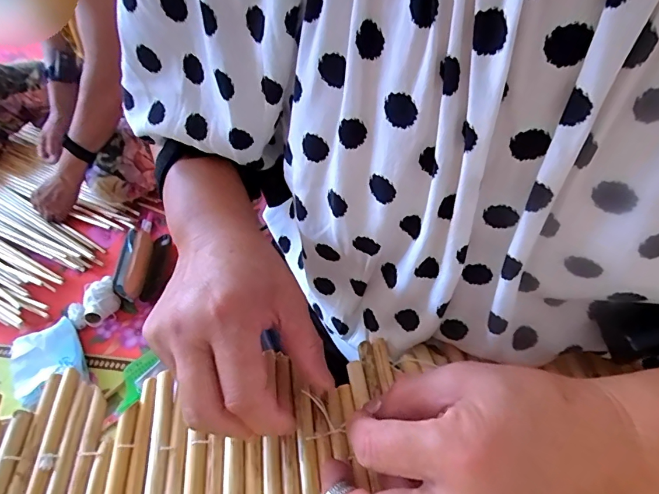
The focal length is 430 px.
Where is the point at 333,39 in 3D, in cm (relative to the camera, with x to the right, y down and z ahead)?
(0.2, -9.5, 19.8)

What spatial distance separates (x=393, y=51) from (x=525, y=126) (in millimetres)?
65

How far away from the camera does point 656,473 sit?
0.183 m

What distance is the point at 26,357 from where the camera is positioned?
721mm

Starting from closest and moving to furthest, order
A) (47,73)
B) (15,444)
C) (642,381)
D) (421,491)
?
(421,491) < (642,381) < (15,444) < (47,73)

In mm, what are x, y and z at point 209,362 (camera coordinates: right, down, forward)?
(-59, 57, 207)

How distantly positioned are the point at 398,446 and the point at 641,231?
145 millimetres

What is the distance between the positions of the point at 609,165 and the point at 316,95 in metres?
0.137

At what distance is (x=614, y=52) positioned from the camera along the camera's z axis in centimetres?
15.2

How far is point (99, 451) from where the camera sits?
0.225 meters

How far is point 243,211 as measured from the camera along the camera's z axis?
0.285m

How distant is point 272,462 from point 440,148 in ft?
0.605

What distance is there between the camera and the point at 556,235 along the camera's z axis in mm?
213

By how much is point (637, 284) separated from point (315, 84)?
192mm

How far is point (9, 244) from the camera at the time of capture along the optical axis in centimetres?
90.9

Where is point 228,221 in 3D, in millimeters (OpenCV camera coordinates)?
(-63, -16, 264)

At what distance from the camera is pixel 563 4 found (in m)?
0.150

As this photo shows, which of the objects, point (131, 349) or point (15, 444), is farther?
point (131, 349)

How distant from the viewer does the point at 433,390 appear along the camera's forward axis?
21.1 cm

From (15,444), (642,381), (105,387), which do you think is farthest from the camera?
(105,387)

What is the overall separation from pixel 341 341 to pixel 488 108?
8.15 inches

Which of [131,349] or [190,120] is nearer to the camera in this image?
[190,120]

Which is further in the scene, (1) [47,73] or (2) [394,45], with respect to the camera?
(1) [47,73]
